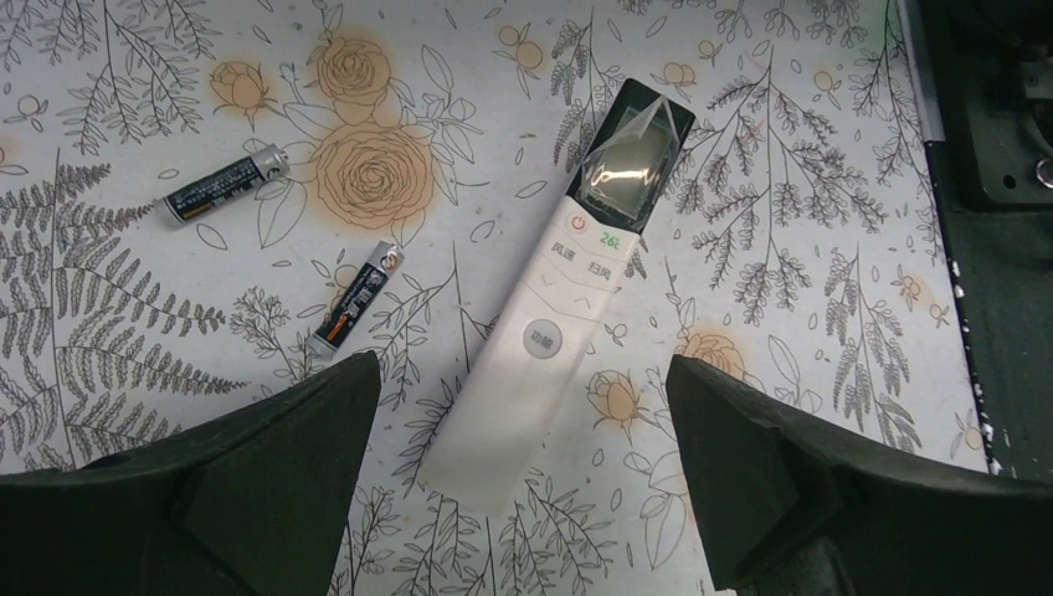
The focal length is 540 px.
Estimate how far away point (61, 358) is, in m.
0.164
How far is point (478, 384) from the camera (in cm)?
16.1
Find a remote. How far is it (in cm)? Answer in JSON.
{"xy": [506, 409], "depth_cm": 16.1}
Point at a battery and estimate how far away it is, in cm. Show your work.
Position in the image: (253, 170)
Edge pixels: (169, 212), (286, 154)
Size in pixels = √((286 - 169)² + (212 - 154)²) = 131 px
True size ≈ 4.0 cm
Depth = focal length · true size / size in pixels = 540 · 4.0 / 131 = 16.5 cm
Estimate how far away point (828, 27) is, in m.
0.236
